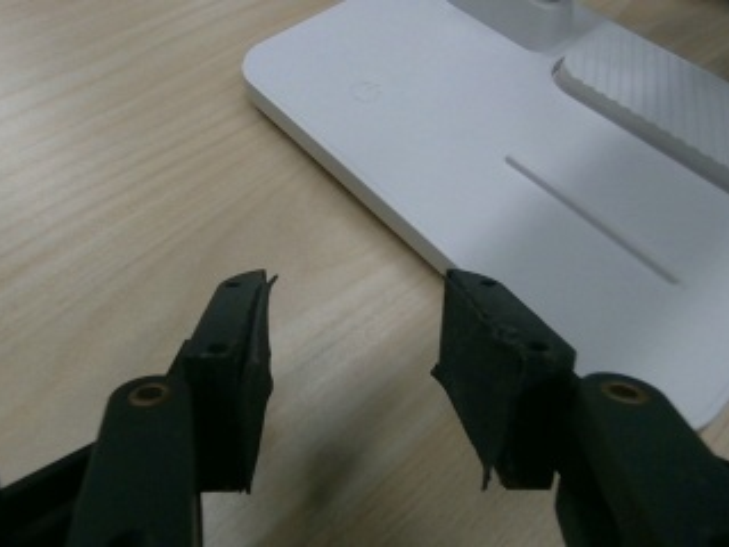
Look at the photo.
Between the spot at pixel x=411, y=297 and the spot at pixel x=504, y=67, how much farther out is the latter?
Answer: 3.4 cm
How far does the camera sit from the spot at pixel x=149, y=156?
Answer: 15.2 cm
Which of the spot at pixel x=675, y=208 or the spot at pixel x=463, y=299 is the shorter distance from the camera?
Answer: the spot at pixel x=463, y=299
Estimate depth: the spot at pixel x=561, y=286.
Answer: 12.6 cm
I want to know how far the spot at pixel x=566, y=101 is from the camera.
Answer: 16.2 cm
